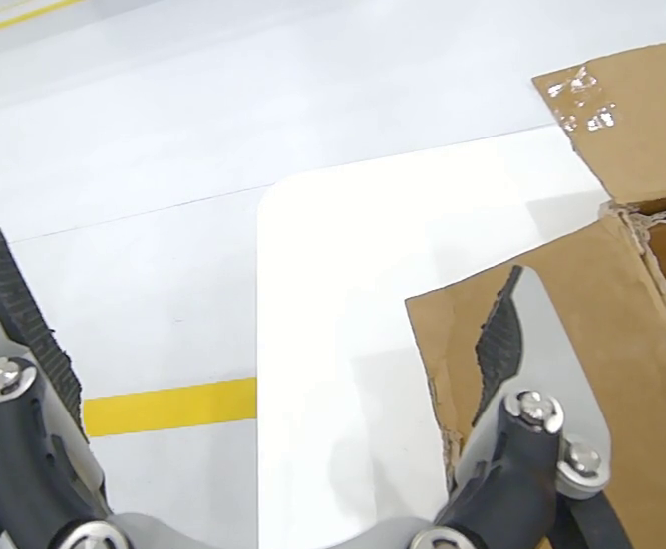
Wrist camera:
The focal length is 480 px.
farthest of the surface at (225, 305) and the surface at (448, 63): The surface at (448, 63).
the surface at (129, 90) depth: 1.8 m.
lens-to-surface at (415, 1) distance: 1.8 m.
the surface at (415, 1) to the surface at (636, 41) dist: 0.8 m.
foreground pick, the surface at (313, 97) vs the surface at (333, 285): The surface at (333, 285).
